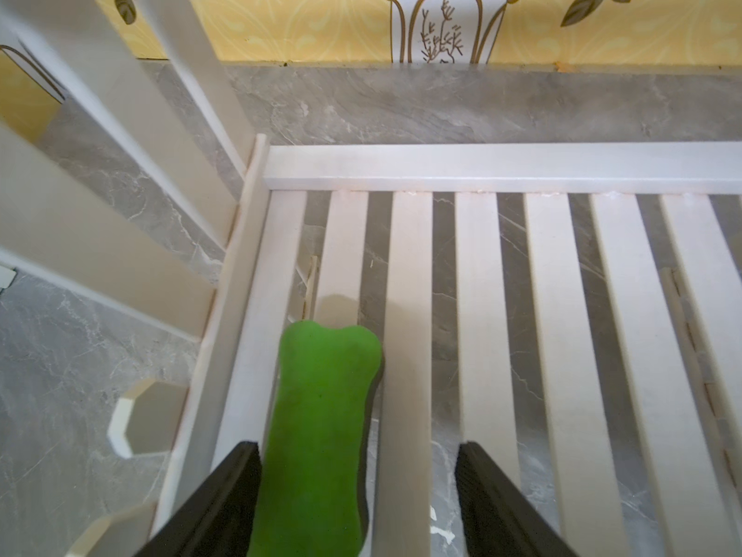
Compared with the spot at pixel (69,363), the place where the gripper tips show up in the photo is lower.
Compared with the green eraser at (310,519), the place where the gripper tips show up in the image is higher.
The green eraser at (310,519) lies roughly 2.0 centimeters from the fingertips.
